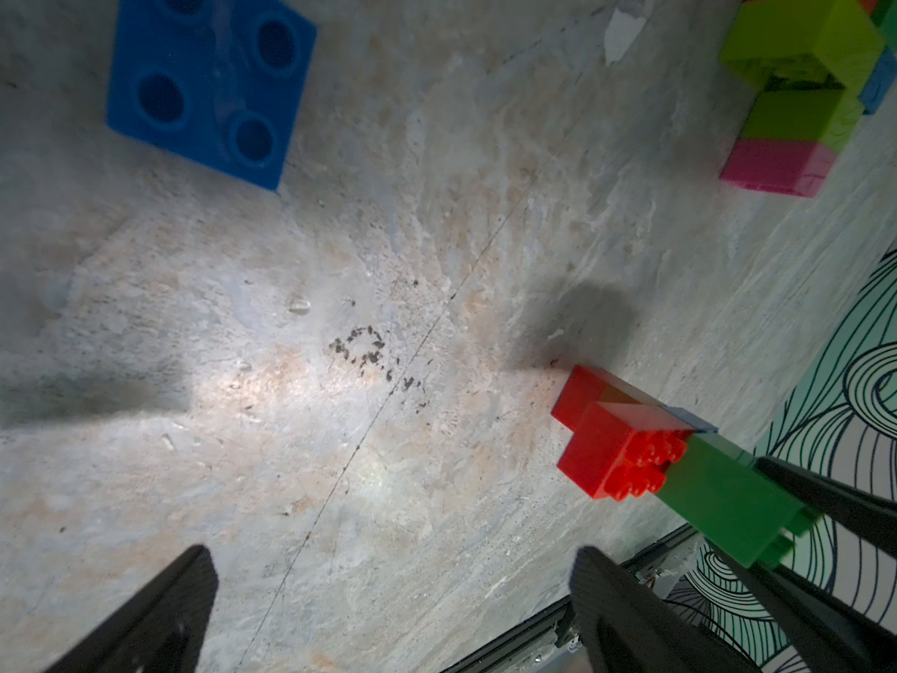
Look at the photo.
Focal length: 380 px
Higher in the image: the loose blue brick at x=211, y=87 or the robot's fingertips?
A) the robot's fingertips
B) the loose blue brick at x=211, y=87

B

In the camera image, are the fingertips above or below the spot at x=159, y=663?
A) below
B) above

B

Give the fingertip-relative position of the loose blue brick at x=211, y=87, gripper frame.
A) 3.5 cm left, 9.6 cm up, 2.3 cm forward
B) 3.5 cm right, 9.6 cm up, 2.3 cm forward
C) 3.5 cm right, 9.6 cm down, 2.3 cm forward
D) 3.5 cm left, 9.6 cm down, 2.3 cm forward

A

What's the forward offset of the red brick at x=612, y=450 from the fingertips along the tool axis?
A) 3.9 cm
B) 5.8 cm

B

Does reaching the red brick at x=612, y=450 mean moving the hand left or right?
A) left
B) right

B

